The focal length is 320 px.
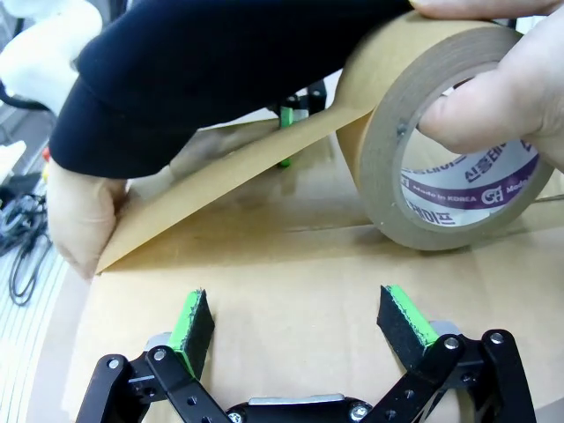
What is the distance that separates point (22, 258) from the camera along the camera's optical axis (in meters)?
0.551

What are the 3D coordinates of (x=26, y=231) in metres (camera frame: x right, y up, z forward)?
(-0.597, -0.030, 0.584)

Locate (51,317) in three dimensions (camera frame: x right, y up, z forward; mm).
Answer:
(-264, -114, 289)

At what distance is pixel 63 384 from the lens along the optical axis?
0.776 ft

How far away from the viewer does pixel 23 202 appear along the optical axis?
0.608m

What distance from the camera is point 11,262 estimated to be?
54.8 cm

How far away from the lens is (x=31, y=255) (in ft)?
1.821

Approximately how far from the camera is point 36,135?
7.948 ft

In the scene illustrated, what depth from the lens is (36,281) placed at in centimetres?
50.4

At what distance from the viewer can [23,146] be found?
71.2cm

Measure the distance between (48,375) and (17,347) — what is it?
306mm

